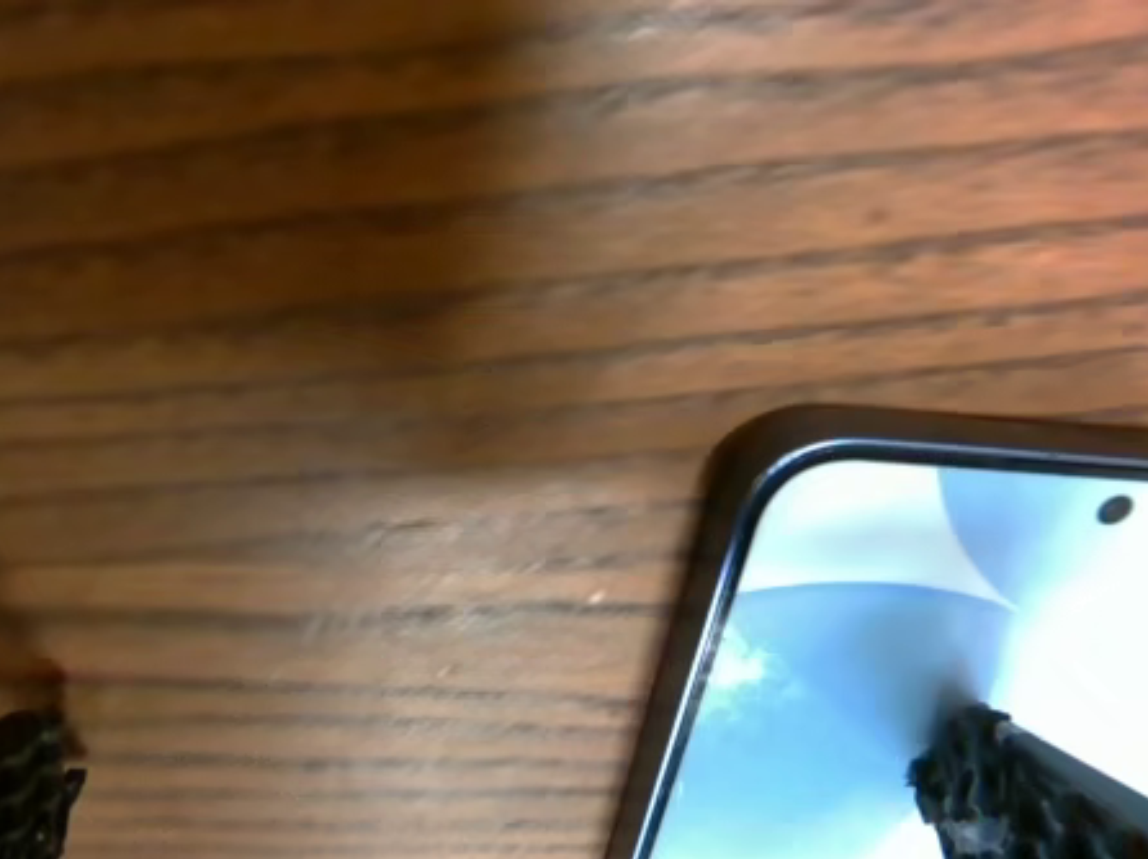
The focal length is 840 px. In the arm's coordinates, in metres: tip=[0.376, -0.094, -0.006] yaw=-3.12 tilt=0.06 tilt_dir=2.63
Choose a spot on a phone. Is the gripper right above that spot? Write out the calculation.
Phone: at (1033, 561)
Where the gripper would land: (455, 727)
Gap right in the image ≈ 0.060 m
Gap up in the image ≈ 0.026 m
Image right, in the arm's axes = (cos(yaw), sin(yaw)) = (cos(-3.12), sin(-3.12)) = (-1.000, -0.022)
Image up, in the arm's axes = (-sin(yaw), cos(yaw)) = (0.022, -1.000)
Move = gap right × image right + gap up × image up = 0.060 × (-1.000, -0.022) + 0.026 × (0.022, -1.000) = (-0.059, -0.027) m
Target = tip + move = (0.376, -0.094) + (-0.059, -0.027) = (0.317, -0.121) m
Distance to move = √((-0.059)² + (-0.027)²) = 0.065 m
Lined up (within 0.02 m)? 0.065 ≥ 0.02, so no
